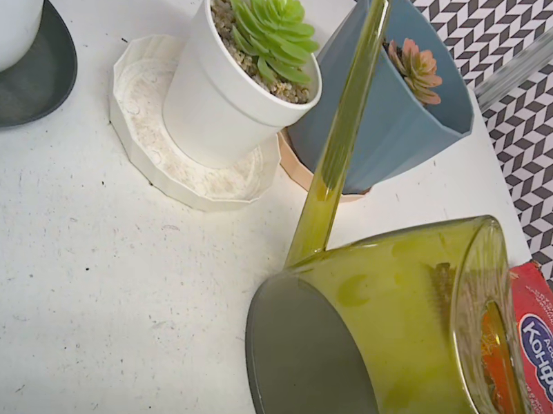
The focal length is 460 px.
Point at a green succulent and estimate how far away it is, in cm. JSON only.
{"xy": [274, 36], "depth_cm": 30.2}
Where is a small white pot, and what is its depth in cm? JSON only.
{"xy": [219, 112], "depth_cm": 30.9}
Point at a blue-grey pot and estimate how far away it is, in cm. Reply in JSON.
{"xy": [408, 132], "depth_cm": 37.4}
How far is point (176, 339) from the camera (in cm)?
28.6
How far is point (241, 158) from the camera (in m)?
0.359
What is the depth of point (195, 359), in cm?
28.9
